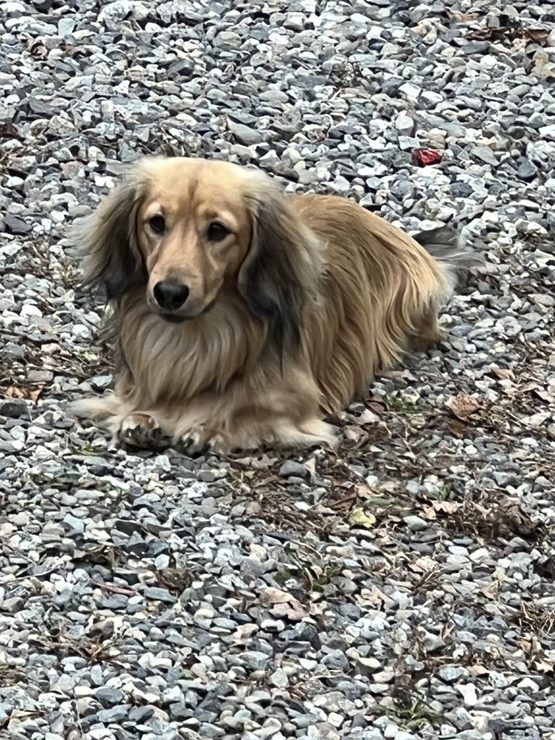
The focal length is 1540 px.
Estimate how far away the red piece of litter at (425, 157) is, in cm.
758.2
